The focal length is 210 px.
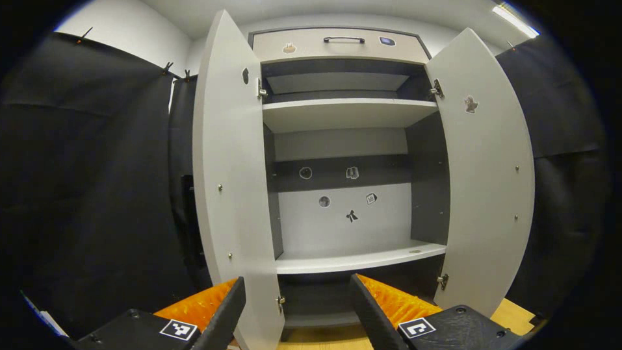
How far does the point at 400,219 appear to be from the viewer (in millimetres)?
731

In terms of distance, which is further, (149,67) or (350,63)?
(149,67)

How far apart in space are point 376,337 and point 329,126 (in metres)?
0.677

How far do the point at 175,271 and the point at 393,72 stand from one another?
1.352 meters

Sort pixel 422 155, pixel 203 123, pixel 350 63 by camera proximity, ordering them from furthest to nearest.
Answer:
pixel 422 155 > pixel 350 63 > pixel 203 123

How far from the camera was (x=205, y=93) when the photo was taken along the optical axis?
0.203 meters

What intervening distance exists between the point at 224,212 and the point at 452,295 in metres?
0.586

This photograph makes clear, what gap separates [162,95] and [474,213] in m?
1.398

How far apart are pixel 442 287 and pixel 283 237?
578mm

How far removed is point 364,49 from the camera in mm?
470

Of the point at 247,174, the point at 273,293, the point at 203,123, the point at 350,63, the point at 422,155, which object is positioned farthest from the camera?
the point at 422,155

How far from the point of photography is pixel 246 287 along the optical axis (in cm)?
26.0

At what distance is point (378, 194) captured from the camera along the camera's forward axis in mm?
734

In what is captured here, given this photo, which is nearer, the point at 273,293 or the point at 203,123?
the point at 203,123

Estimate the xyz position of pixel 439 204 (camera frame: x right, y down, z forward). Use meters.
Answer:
(0.385, 0.094, 0.531)

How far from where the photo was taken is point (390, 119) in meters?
0.618

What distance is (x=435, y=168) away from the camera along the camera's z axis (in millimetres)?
553

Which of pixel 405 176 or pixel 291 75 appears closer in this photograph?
pixel 291 75

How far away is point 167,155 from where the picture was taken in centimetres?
89.1

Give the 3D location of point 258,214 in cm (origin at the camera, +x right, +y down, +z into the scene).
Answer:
(-10.0, 8.5, 37.8)

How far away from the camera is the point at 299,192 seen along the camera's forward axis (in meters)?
0.728

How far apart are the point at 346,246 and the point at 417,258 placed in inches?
12.44

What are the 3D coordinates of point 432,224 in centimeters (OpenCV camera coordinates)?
(39.0, 17.0, 56.3)
